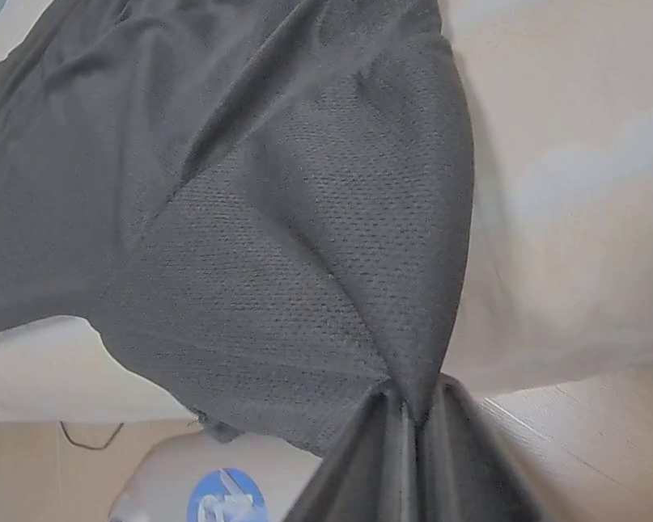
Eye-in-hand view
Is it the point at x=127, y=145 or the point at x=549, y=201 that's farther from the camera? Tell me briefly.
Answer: the point at x=127, y=145
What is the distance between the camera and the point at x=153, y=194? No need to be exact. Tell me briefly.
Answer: 0.18 metres from the camera.
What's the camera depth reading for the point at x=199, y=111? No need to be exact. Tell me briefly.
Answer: About 0.18 metres from the camera.
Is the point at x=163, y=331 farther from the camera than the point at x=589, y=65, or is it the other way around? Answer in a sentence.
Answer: I'd go with the point at x=163, y=331.
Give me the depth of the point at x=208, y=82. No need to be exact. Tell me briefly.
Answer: Approximately 0.18 metres.
